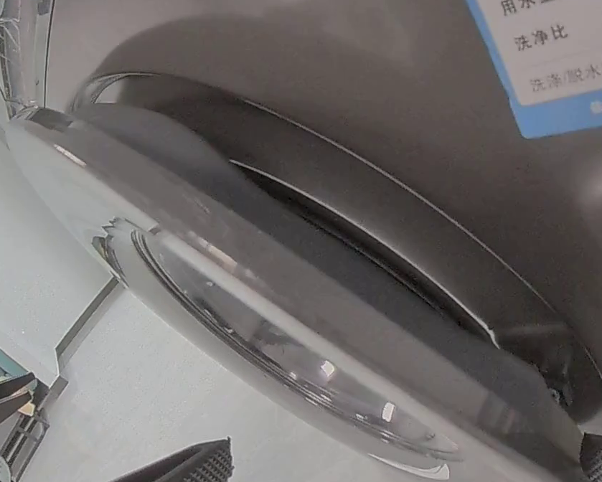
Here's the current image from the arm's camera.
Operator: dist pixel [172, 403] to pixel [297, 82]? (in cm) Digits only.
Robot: 144.2
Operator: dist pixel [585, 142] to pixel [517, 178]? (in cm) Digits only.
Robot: 1.8
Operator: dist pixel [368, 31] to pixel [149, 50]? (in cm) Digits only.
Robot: 8.4
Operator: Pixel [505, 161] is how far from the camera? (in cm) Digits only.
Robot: 7.1
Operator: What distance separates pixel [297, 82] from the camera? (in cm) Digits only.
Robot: 9.2
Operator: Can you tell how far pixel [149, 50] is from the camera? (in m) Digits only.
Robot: 0.119
